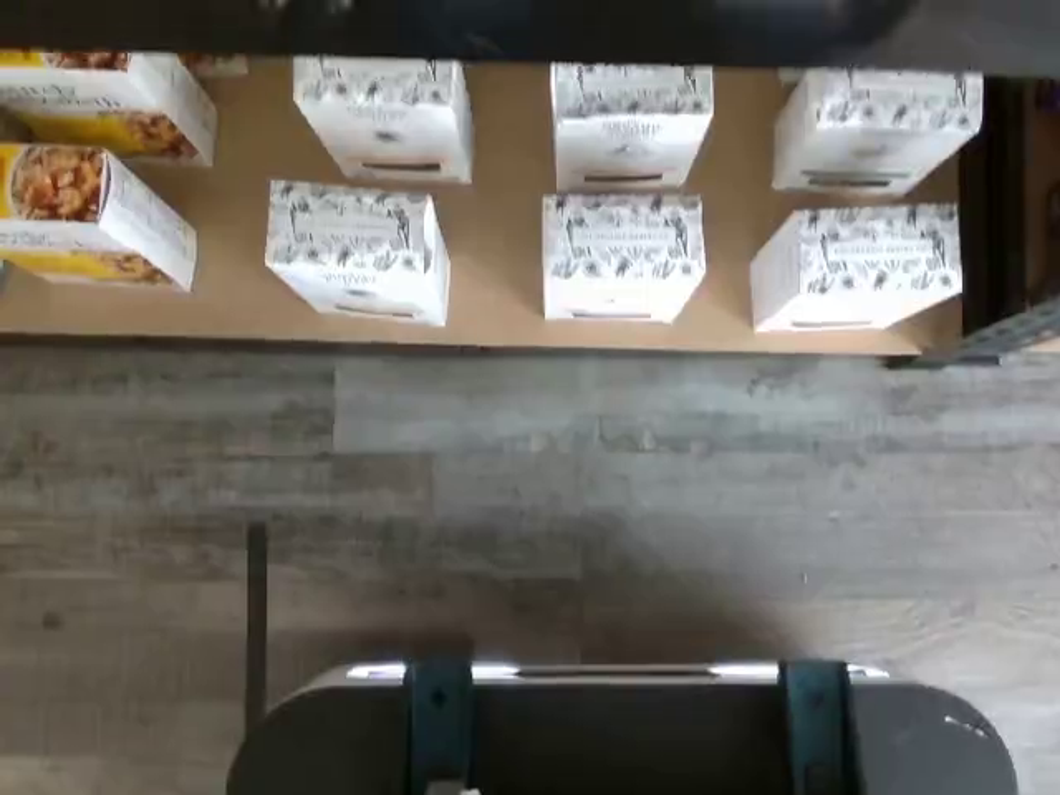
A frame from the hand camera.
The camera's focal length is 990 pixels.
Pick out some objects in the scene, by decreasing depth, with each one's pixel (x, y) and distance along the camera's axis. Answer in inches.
yellow food box: [130, 105]; 32.2 in
white patterned box: [385, 118]; 31.3 in
white patterned box: [860, 131]; 31.2 in
white patterned box: [615, 126]; 30.9 in
white patterned box: [640, 257]; 29.6 in
white patterned box: [346, 250]; 29.5 in
white patterned box: [868, 267]; 29.5 in
yellow food box: [73, 214]; 29.0 in

